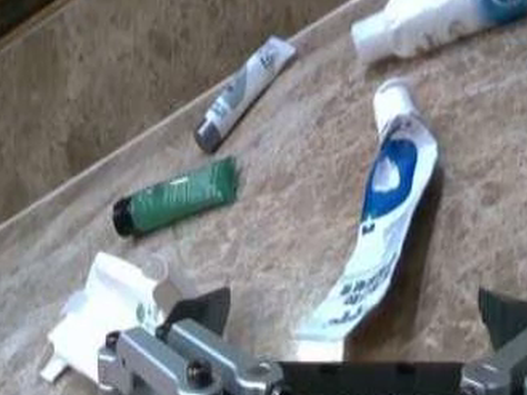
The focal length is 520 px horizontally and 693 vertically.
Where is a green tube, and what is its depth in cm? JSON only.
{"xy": [177, 199], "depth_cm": 40.2}
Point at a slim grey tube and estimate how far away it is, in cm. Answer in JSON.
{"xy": [245, 93], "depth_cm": 47.2}
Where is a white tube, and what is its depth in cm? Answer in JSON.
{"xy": [444, 7], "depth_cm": 37.7}
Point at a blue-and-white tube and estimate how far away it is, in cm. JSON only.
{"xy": [380, 216], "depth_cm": 30.3}
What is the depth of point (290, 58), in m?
0.50
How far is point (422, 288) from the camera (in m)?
0.26
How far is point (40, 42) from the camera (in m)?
0.51
